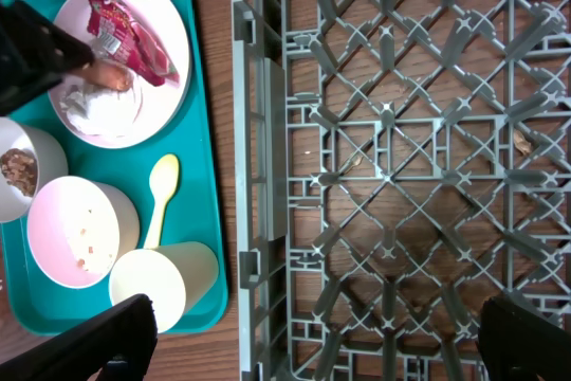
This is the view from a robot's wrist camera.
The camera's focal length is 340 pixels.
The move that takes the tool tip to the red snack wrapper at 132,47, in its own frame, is 194 mm left, 58 mm up and 313 mm forward.
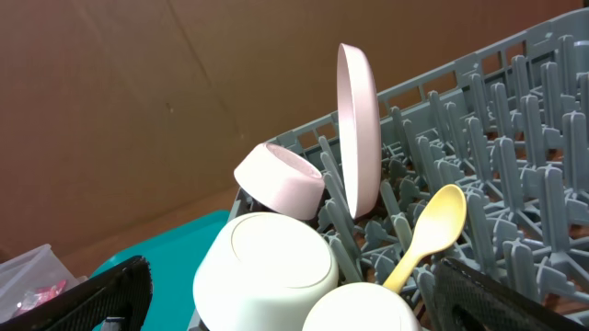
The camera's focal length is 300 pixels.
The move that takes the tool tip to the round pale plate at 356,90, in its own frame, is 53 mm right, 24 mm up and 179 mm forward.
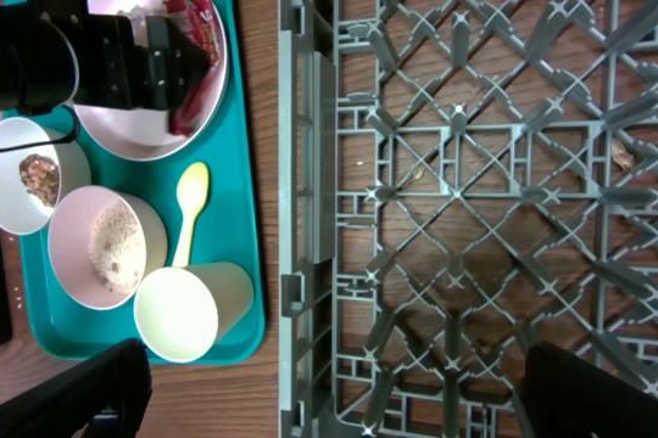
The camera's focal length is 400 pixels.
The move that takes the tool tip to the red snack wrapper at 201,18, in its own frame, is 124 mm left, 87 mm up and 328 mm forward.
